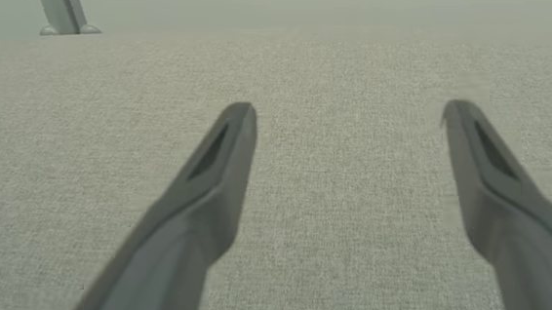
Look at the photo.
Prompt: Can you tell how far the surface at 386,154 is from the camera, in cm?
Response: Approx. 29.8 centimetres.

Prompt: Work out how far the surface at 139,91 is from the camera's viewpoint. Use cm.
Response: Approx. 38.7 centimetres.

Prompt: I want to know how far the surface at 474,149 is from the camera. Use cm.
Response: Approx. 8.6 centimetres.

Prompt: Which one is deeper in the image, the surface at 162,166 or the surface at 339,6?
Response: The surface at 339,6.

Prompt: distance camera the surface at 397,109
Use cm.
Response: Approx. 33.4 centimetres.

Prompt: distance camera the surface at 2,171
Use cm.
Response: Approx. 32.8 centimetres.

